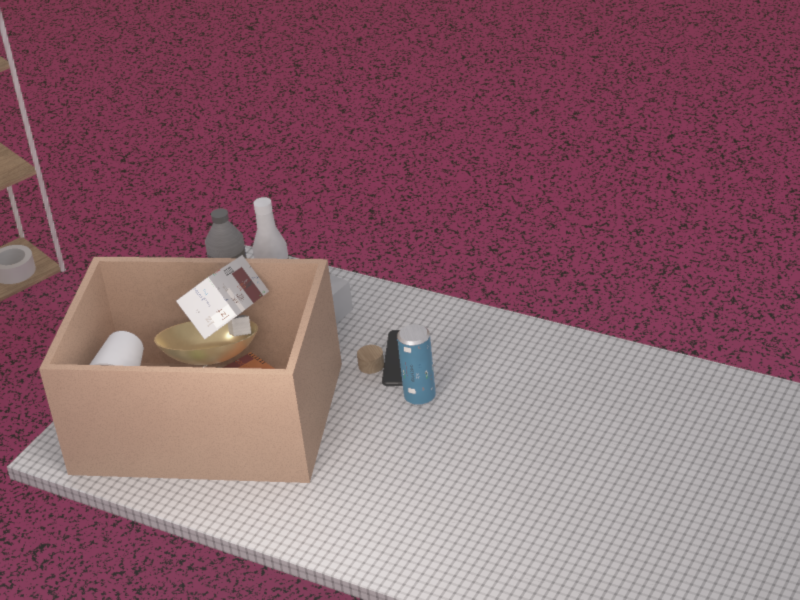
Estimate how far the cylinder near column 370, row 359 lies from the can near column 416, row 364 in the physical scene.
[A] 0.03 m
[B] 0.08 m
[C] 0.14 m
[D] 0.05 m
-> C
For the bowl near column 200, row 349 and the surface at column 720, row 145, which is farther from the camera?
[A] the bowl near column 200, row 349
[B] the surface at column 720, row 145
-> B
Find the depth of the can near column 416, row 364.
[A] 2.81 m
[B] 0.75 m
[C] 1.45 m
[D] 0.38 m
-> A
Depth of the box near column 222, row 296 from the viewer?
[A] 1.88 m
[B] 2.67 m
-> B
